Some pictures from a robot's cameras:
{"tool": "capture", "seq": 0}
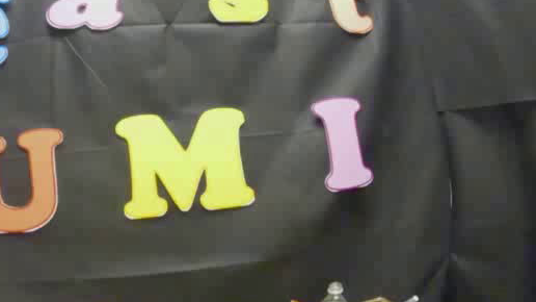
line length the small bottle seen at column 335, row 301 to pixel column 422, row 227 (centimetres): 58.2
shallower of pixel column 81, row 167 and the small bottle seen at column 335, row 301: small bottle seen at column 335, row 301
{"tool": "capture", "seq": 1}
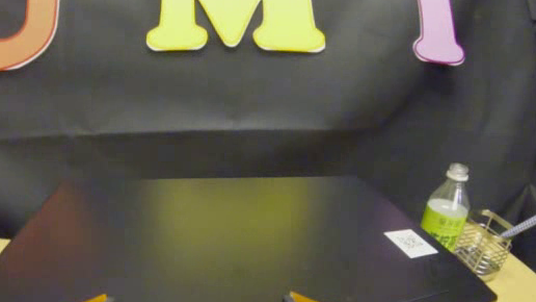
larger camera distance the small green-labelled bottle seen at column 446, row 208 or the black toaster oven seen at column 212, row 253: small green-labelled bottle
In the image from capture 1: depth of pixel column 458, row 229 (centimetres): 38.7
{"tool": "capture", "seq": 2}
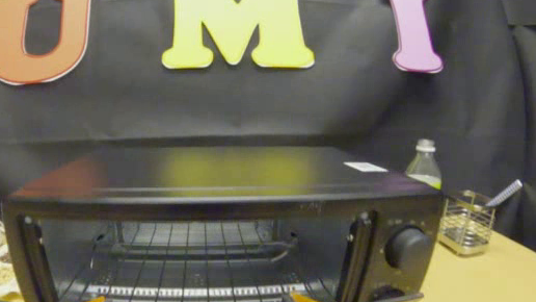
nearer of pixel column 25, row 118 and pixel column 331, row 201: pixel column 331, row 201
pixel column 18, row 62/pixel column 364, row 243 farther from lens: pixel column 18, row 62
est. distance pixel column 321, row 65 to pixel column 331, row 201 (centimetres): 61.6
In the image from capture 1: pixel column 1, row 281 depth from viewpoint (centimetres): 14.7
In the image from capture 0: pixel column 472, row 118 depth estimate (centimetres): 102.7
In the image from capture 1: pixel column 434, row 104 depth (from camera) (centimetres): 74.0
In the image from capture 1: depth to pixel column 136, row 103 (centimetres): 58.6
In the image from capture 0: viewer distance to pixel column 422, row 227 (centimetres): 106.2
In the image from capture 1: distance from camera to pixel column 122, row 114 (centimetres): 58.4
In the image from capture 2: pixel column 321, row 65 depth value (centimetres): 77.0
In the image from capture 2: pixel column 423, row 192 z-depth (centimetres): 24.0
